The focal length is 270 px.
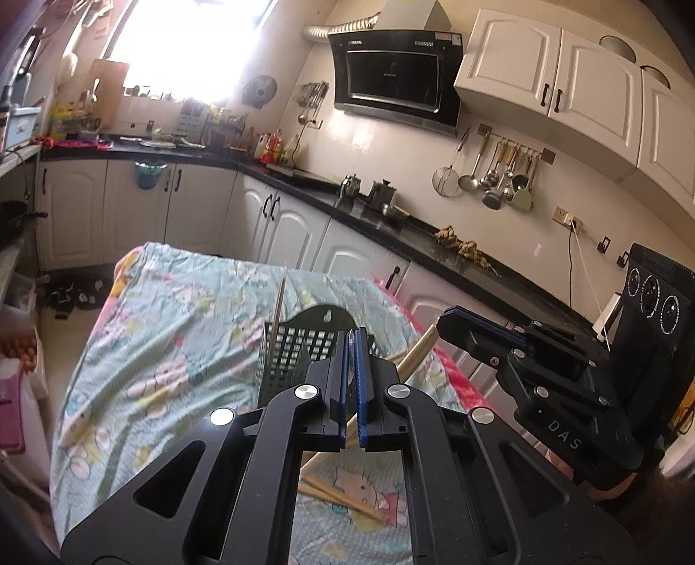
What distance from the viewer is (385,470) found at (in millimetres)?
310

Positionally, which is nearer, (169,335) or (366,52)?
(169,335)

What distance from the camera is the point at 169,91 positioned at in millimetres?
1207

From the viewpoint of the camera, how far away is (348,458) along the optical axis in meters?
0.32

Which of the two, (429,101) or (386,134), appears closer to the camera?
(429,101)

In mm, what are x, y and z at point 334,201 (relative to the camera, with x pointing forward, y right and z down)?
(1194, -59, -348)

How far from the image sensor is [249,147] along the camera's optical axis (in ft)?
5.95

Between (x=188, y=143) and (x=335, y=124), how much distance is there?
1050 mm

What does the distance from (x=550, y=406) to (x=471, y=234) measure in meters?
1.33

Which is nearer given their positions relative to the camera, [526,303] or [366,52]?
[526,303]

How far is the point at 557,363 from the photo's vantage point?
12.0cm

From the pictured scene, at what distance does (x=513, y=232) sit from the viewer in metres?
1.12

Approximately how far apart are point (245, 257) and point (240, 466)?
1554mm

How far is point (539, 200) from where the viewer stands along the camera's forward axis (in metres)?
1.02

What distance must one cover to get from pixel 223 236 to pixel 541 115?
6.163 feet

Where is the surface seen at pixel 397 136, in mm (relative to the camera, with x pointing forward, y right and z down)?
(1425, 302, -840)

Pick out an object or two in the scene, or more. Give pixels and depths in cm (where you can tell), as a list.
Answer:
- dark green mesh utensil holder (300, 348)
- black counter (431, 245)
- cloth-covered table (174, 330): 38.8 cm

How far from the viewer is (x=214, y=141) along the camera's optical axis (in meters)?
1.60
